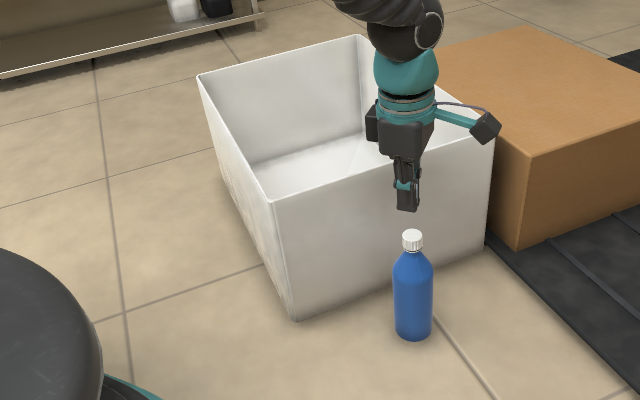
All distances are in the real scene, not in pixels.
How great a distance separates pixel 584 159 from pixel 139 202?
918 mm

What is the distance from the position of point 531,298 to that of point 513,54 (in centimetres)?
53.0

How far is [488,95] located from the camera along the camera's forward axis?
0.988 m

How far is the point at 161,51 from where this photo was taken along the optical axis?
1.975 metres

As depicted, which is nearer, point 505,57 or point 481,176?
point 481,176

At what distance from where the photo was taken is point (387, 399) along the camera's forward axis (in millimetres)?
762

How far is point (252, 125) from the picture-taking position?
1.217 m

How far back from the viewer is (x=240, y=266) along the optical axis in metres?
1.013

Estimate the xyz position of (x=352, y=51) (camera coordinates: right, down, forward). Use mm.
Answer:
(74, -340, 1213)

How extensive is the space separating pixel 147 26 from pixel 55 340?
5.751ft

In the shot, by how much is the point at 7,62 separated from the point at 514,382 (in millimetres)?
1893

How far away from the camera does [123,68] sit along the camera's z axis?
74.03 inches

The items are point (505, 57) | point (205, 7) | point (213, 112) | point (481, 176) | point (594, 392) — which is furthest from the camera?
point (205, 7)

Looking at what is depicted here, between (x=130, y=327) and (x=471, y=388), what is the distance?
57.1cm

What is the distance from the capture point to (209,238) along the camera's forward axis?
108.8 centimetres

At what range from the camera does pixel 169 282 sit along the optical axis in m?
0.998

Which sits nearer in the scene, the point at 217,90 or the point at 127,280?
the point at 127,280

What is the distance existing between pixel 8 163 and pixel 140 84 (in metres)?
0.497

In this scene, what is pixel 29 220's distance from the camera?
1.205 m

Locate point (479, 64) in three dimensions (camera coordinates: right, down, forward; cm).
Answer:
(33.0, -28.0, 109.6)

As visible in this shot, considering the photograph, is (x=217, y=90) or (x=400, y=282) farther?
(x=217, y=90)

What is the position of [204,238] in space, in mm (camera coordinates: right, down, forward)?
(-237, 79, 1090)

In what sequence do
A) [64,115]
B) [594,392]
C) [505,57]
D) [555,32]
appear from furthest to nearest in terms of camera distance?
[555,32] → [64,115] → [505,57] → [594,392]
